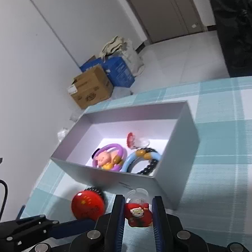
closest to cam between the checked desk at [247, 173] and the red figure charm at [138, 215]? The red figure charm.
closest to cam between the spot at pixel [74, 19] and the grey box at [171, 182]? The grey box at [171, 182].
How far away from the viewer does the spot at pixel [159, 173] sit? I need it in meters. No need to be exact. 0.13 m.
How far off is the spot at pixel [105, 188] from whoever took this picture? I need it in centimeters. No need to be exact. 21 cm.
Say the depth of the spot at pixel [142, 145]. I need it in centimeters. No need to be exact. 25 cm.
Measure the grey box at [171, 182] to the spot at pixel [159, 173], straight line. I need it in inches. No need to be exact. 1 in.
